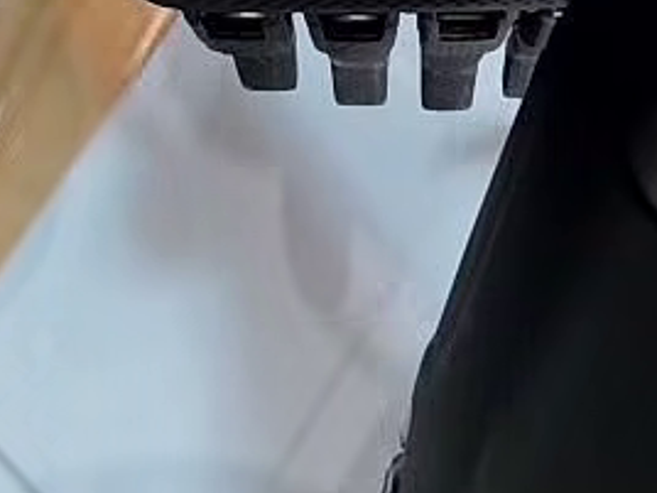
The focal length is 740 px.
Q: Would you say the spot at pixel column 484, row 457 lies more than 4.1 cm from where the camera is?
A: yep
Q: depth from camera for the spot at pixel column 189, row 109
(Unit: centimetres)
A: 37.4 cm
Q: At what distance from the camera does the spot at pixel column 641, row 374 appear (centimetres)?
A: 6.1 cm
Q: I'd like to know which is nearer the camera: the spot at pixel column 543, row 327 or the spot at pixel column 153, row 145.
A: the spot at pixel column 543, row 327
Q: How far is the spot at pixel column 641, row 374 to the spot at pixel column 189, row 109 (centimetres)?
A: 33.7 cm
